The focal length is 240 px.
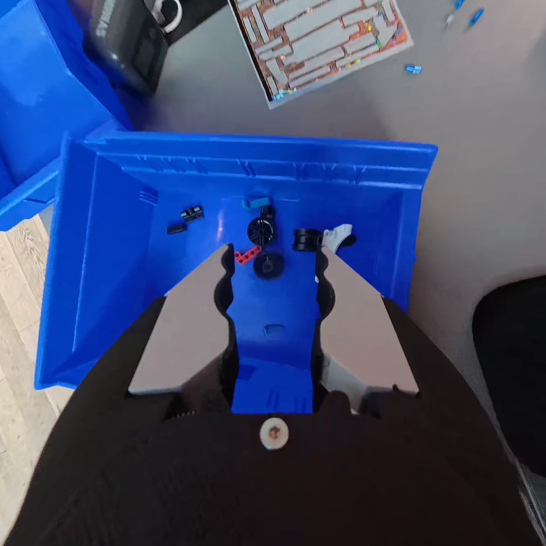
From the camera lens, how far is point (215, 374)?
0.227 feet

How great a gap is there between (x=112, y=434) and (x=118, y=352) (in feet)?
0.08

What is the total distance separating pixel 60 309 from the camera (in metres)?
0.21

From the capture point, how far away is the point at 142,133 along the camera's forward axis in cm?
18.5

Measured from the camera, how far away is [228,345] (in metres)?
0.07

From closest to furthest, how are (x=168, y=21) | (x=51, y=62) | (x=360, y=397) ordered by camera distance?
(x=360, y=397), (x=168, y=21), (x=51, y=62)

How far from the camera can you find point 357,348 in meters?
0.07

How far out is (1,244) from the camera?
1.17m

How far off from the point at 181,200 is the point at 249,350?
192 millimetres

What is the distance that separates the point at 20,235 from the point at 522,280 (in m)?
1.72

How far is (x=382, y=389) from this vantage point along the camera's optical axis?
0.06m

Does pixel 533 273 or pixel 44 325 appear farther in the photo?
pixel 533 273

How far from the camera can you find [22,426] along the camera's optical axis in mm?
1164

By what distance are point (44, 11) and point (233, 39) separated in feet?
0.57

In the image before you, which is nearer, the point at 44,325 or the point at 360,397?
the point at 360,397

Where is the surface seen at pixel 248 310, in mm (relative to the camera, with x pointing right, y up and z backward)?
(-27, -43, -274)

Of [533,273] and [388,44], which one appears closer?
[533,273]

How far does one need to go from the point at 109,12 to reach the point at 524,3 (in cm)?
40.7

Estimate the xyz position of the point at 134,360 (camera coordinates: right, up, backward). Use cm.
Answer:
(-3.9, -2.5, -7.0)

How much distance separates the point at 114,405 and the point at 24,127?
0.45m

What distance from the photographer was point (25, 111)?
1.054 ft

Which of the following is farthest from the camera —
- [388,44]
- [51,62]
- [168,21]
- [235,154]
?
[51,62]

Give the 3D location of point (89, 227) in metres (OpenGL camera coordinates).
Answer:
(-0.167, 0.042, -0.221)
